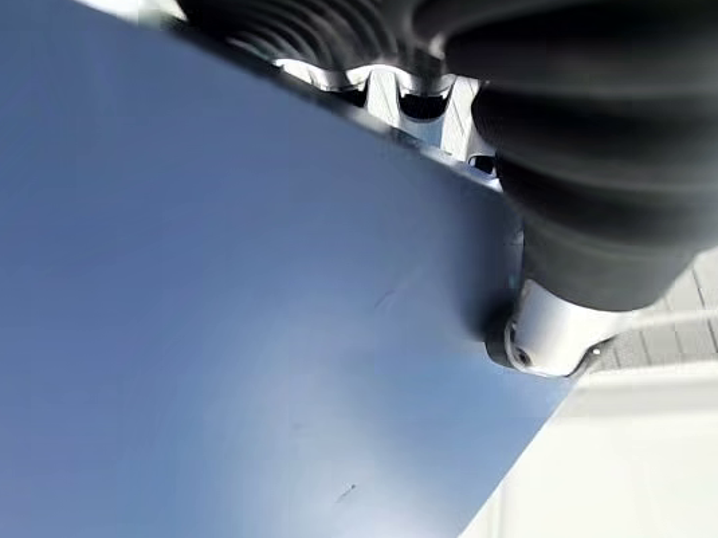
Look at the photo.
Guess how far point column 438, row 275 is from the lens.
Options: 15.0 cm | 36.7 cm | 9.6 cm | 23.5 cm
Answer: 9.6 cm
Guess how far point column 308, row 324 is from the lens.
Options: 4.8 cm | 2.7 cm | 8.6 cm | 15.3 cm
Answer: 8.6 cm
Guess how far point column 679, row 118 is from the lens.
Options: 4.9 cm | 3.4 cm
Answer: 4.9 cm
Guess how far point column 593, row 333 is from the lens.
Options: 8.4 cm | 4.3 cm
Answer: 8.4 cm
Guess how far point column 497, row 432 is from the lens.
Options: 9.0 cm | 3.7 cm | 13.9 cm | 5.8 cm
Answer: 13.9 cm
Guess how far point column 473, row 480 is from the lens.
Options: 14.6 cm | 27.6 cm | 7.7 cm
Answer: 14.6 cm
